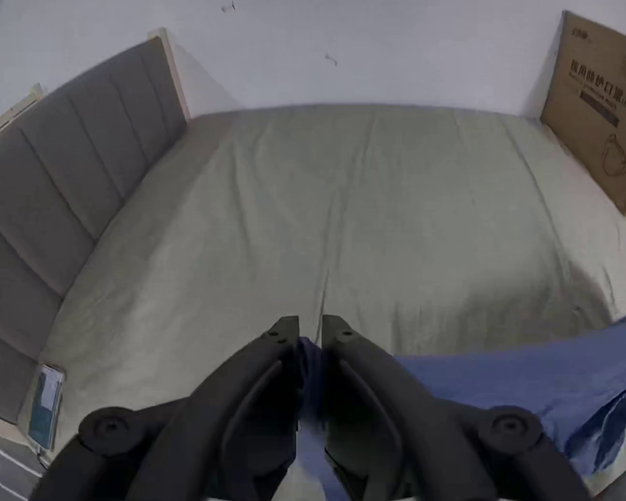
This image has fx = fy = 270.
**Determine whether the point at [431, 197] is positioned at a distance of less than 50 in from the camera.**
yes

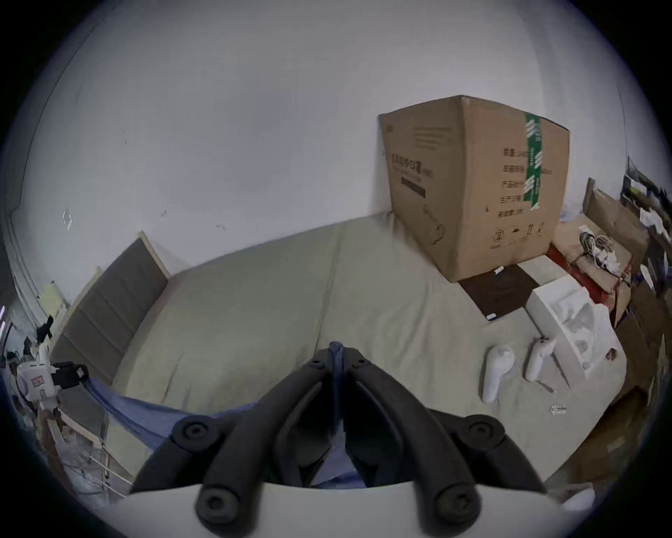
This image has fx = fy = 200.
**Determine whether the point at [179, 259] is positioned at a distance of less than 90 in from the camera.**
yes

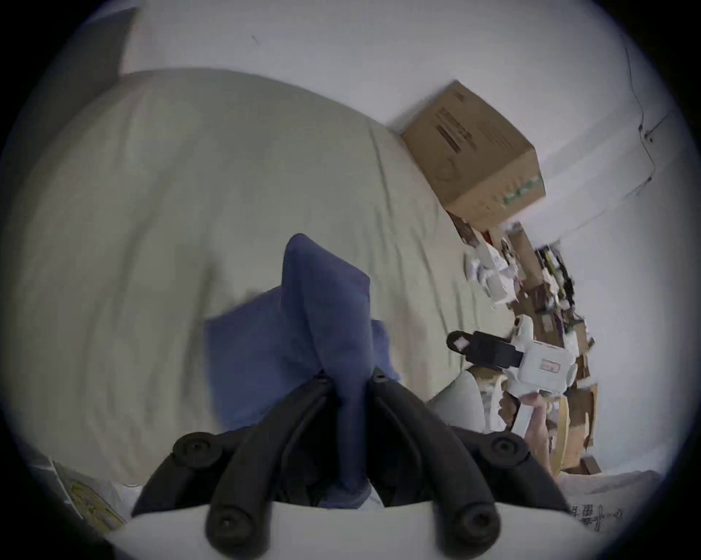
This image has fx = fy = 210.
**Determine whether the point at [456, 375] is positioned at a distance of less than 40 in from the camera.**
yes

